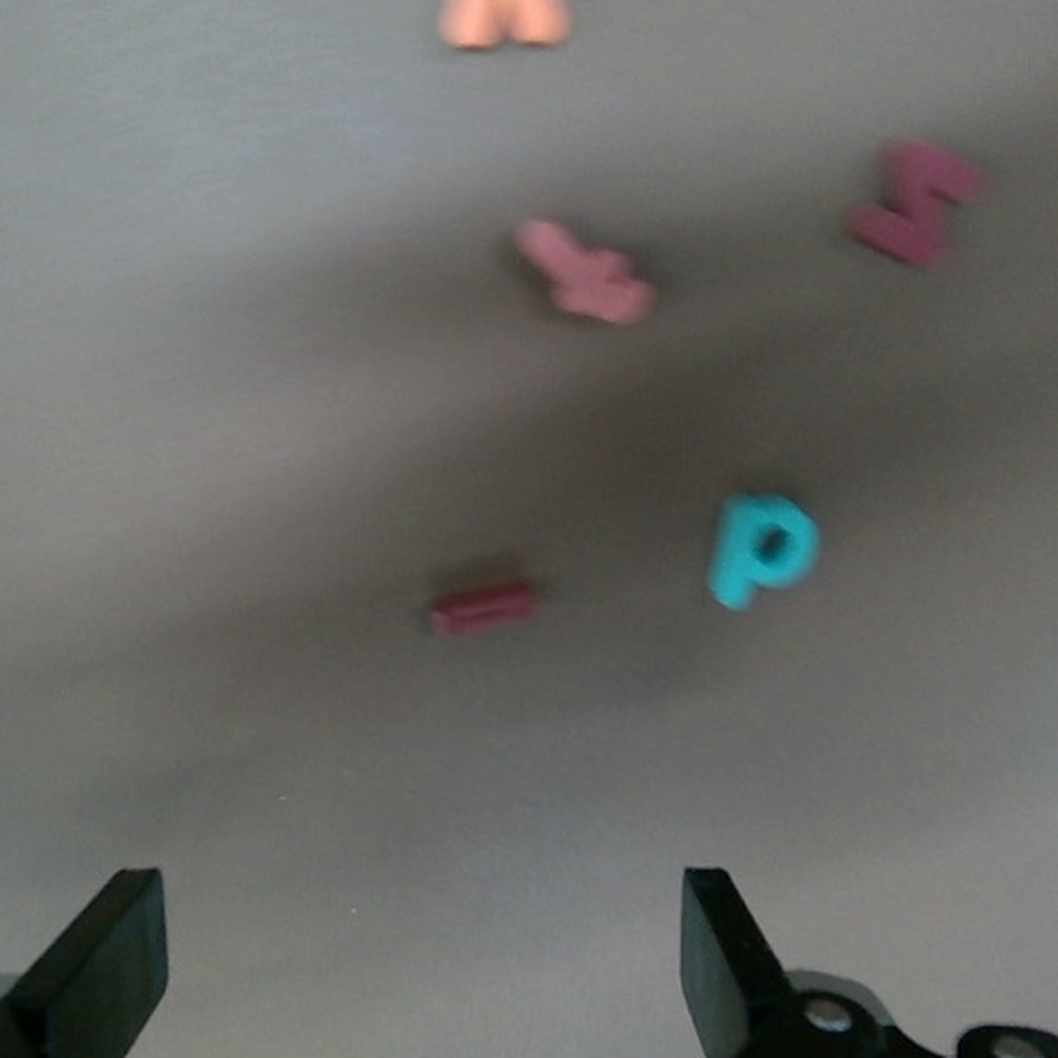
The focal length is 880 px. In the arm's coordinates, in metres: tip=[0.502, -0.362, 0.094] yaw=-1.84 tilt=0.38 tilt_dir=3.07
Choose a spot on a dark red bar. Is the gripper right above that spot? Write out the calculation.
Dark red bar: at (507, 602)
Where the gripper would land: (416, 616)
Gap right in the picture ≈ 0.027 m
Gap up in the picture ≈ 0.005 m
Picture right, in the arm's axes = (cos(yaw), sin(yaw)) = (cos(-1.84), sin(-1.84)) = (-0.266, -0.964)
Picture up, in the arm's axes = (-sin(yaw), cos(yaw)) = (0.964, -0.266)
Move = gap right × picture right + gap up × picture up = 0.027 × (-0.266, -0.964) + 0.005 × (0.964, -0.266) = (-0.002, -0.027) m
New position = tip + move = (0.502, -0.362) + (-0.002, -0.027) = (0.500, -0.389) m
Length of the move = √((-0.002)² + (-0.027)²) = 0.027 m
Lined up (within 0.02 m)? 0.027 ≥ 0.02, so no
